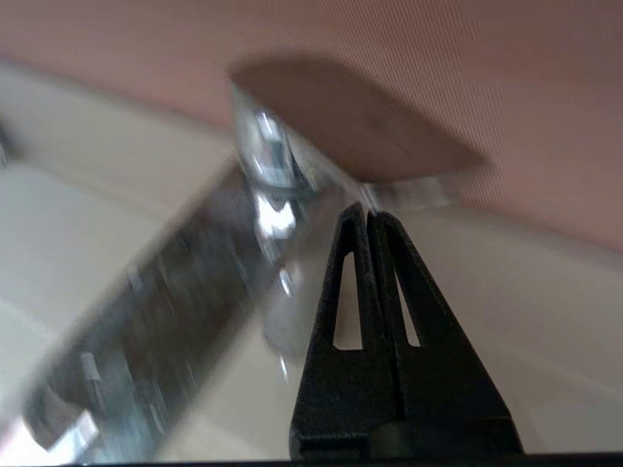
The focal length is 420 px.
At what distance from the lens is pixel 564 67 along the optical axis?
14.0 cm

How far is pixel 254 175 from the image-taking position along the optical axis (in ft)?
0.441

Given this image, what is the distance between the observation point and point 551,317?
18.6 centimetres

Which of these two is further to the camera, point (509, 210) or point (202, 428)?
point (202, 428)

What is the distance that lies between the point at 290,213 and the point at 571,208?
120 millimetres

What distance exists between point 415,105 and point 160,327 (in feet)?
0.444

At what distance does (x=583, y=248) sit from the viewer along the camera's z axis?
0.170 meters

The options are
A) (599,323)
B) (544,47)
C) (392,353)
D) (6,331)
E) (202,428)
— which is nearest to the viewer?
(392,353)

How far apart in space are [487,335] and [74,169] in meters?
0.352

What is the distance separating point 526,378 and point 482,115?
5.36 inches

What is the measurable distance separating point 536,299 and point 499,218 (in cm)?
4.1

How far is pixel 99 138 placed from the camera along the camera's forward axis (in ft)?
1.052

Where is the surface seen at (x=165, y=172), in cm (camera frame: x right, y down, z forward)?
(-10.3, -4.3, 30.3)

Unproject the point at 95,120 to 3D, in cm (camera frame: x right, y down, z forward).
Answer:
(-15.5, -8.1, 30.9)

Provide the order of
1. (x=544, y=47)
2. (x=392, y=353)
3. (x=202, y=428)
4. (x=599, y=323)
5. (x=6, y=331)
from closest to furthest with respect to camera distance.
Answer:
1. (x=392, y=353)
2. (x=544, y=47)
3. (x=599, y=323)
4. (x=202, y=428)
5. (x=6, y=331)

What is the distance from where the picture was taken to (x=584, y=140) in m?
0.150

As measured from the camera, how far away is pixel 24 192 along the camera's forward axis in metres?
0.369

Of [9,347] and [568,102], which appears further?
[9,347]

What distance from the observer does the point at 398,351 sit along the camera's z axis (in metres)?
0.079

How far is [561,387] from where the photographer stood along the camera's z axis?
0.200 meters

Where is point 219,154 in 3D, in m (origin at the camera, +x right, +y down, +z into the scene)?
(-0.056, -0.048, 0.259)

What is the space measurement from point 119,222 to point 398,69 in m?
0.253

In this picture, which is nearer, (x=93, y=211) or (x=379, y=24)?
(x=379, y=24)
